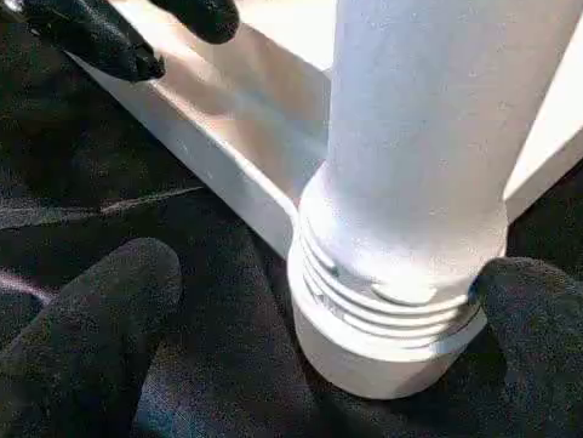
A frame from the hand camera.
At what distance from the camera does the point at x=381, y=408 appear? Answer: 5.5 inches
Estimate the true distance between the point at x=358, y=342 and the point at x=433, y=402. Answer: 1.9 inches
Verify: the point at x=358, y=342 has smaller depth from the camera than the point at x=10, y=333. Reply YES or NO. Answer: YES
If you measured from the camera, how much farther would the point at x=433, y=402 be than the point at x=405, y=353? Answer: 1.3 inches
